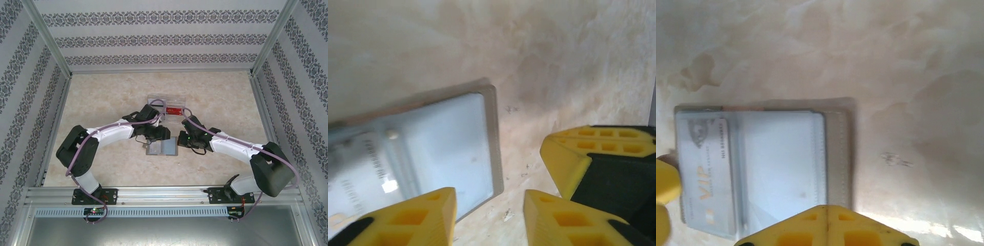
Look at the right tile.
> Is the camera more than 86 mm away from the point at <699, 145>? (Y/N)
Y
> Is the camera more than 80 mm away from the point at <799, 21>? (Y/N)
Y
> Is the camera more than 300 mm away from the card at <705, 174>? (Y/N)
N
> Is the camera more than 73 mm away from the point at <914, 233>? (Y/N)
Y
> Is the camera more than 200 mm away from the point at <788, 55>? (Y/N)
N
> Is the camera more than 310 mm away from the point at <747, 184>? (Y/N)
N
